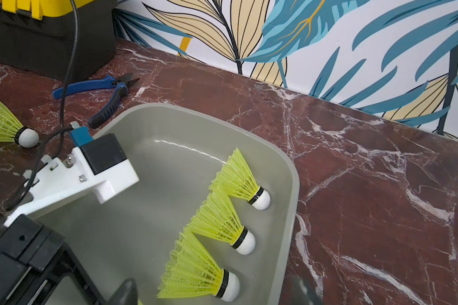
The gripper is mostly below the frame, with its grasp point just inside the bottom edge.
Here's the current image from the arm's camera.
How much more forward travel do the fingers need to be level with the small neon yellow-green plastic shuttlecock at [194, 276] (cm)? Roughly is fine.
11 centimetres
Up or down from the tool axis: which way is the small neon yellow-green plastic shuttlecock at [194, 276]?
Down
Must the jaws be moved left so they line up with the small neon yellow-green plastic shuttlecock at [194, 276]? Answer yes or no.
Yes
